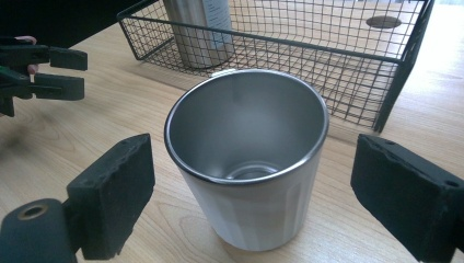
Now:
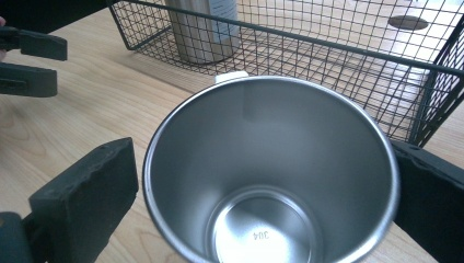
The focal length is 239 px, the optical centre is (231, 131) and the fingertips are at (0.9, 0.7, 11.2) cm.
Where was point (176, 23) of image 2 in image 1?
[178, 34]
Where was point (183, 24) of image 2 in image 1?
[184, 35]
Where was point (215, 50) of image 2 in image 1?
[212, 56]
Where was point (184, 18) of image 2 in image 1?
[185, 29]
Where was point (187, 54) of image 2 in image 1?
[189, 60]
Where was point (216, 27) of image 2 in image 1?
[212, 37]
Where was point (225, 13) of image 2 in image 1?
[220, 24]
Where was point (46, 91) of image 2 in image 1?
[77, 95]
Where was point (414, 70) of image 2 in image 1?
[384, 63]
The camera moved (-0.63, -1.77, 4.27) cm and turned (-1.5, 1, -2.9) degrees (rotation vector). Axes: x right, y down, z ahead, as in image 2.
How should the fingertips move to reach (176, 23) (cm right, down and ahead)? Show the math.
Same point in image 1: (178, 34)
Lens distortion: small
Without the rotation = (178, 34) rotated by (1.5, -1, 2.9) degrees = (178, 24)
Disparity in x = 178 − 176 = 2 px, too small to triangulate
Estimated depth ≈ 28.4 cm
Right of the camera = (x − centre x) × depth / focal length = (176 − 231) × 28.4 / 239 = -6.5 cm
Down from the camera = (y − centre y) × depth / focal length = (23 − 131) × 28.4 / 239 = -12.8 cm
Offset = (right, down, depth) − fingertips = (-6.5, -12.8, 28.4) − (0.9, 0.7, 11.2) = (-7.4, -13.5, 17.2) cm
Between the fingers? no
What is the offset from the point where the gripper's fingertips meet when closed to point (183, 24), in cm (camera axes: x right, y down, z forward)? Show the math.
Same point in image 1: (184, 35)
Lens distortion: small
Without the rotation = (184, 35) rotated by (1.5, -1, 2.9) degrees = (184, 25)
Disparity in x = 184 − 183 = 1 px, too small to triangulate
Estimated depth ≈ 27.5 cm
Right of the camera = (x − centre x) × depth / focal length = (183 − 231) × 27.5 / 239 = -5.5 cm
Down from the camera = (y − centre y) × depth / focal length = (24 − 131) × 27.5 / 239 = -12.3 cm
Offset = (right, down, depth) − fingertips = (-5.5, -12.3, 27.5) − (0.9, 0.7, 11.2) = (-6.4, -13.0, 16.3) cm
Between the fingers? no
